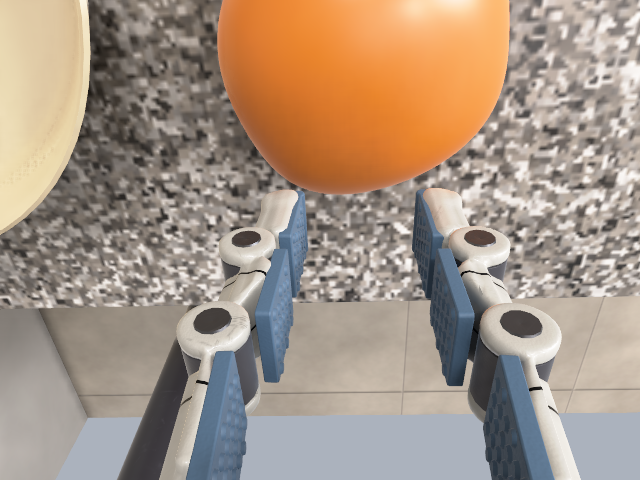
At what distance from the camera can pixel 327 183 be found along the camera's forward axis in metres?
0.19

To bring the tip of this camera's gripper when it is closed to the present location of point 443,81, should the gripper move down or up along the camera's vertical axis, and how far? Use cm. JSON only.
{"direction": "up", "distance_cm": 5.6}

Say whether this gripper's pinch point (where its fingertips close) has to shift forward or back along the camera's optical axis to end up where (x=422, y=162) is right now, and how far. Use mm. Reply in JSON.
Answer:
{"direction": "forward", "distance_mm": 44}

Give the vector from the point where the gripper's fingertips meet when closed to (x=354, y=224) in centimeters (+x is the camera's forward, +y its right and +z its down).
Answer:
(15.4, 1.0, -1.3)

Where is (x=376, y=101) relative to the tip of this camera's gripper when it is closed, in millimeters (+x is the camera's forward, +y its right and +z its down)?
(16, 7, -49)

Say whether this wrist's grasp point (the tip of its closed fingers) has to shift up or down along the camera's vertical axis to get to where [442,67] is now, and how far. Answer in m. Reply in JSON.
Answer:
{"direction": "up", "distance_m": 0.059}

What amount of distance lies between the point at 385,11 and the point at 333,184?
70 mm

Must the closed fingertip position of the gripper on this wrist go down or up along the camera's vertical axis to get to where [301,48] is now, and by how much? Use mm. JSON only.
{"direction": "up", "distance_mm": 62}

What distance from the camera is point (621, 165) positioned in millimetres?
269

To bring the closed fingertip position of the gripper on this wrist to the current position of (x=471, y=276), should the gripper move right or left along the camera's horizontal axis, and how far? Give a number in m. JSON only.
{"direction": "right", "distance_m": 0.023}

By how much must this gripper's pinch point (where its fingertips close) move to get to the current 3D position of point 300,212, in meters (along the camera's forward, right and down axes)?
(0.005, -0.018, -0.011)

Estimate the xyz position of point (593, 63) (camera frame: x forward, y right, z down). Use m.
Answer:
(0.241, 0.140, -0.090)

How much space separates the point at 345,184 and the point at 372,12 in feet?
0.22

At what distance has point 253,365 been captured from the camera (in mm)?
102

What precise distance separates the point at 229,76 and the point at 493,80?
9.6 centimetres

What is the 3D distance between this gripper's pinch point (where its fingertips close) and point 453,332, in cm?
4.5

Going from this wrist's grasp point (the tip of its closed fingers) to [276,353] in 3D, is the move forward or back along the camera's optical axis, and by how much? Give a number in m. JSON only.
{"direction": "back", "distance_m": 0.032}

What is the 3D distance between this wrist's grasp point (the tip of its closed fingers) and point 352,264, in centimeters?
17.0

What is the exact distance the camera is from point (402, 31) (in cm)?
14.3

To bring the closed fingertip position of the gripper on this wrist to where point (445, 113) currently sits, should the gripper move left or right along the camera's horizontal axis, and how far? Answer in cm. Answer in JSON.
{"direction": "right", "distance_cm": 3.2}
